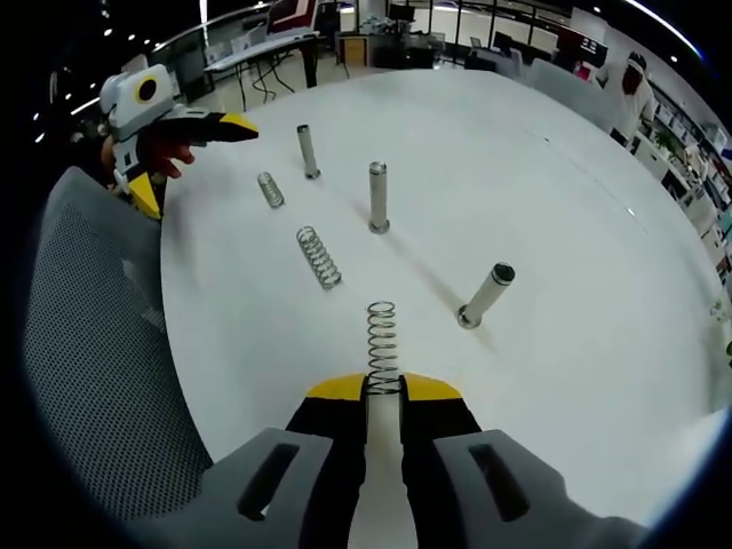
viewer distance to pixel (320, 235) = 19.5cm.
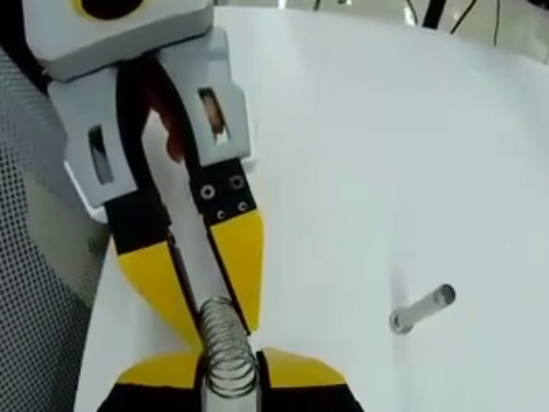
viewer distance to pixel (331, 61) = 35.1cm.
